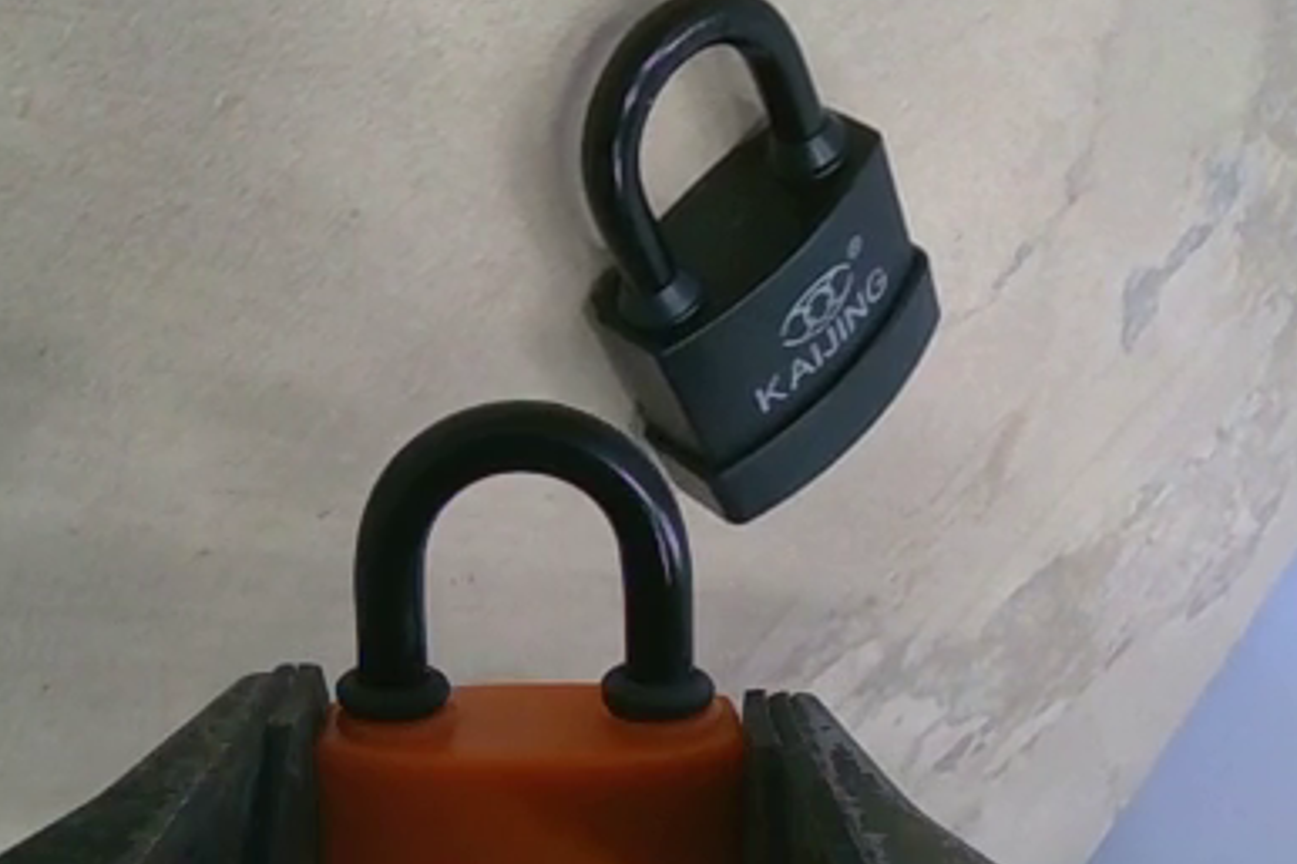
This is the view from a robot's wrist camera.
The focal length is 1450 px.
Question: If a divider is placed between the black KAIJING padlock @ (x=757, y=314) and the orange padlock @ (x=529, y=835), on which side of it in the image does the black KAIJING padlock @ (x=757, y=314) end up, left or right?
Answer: right

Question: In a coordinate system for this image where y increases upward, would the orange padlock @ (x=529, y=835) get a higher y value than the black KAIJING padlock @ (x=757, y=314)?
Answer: no

